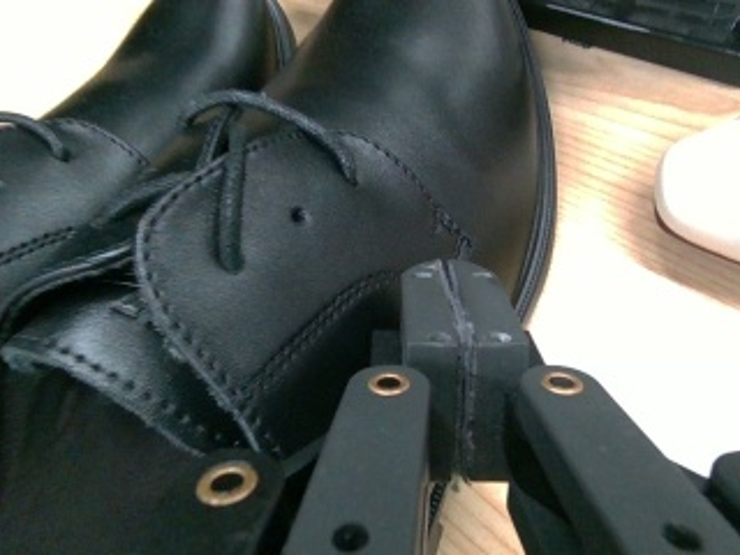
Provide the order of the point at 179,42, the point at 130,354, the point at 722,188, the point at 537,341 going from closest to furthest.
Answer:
the point at 130,354 → the point at 722,188 → the point at 537,341 → the point at 179,42

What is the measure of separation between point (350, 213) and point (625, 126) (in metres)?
0.125

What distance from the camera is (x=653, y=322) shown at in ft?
0.489

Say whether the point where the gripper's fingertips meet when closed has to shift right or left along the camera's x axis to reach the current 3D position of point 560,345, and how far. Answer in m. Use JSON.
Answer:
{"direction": "right", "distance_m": 0.044}

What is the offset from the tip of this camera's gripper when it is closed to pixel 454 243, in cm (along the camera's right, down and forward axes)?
(0.6, -1.5, 1.7)

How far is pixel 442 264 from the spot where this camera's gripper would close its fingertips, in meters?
0.010

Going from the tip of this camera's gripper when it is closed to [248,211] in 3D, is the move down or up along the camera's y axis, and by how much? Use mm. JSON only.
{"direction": "up", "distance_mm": 19}

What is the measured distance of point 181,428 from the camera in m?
0.084

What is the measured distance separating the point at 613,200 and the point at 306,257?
0.119m

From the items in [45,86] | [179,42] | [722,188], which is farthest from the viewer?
[45,86]

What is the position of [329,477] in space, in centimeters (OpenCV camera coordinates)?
(-0.4, 2.2, 5.5)

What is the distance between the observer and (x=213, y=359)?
0.281 feet

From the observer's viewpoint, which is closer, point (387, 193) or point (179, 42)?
point (387, 193)

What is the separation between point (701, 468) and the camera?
0.131m

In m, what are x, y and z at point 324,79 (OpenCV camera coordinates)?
(-0.011, -0.051, 0.129)

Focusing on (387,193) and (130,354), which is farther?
(387,193)

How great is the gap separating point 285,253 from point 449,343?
1.55 inches

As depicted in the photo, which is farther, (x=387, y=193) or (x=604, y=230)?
(x=604, y=230)

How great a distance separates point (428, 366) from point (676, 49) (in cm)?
16.9

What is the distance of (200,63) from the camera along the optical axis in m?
0.191

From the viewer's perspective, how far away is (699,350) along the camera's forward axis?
0.467 feet

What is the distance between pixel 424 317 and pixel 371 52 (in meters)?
0.083

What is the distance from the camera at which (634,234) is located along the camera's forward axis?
0.161 meters

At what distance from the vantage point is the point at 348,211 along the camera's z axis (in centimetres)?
11.2

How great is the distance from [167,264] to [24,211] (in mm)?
65

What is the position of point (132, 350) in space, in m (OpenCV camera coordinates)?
(-0.038, 0.012, 0.084)

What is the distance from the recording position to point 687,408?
0.452ft
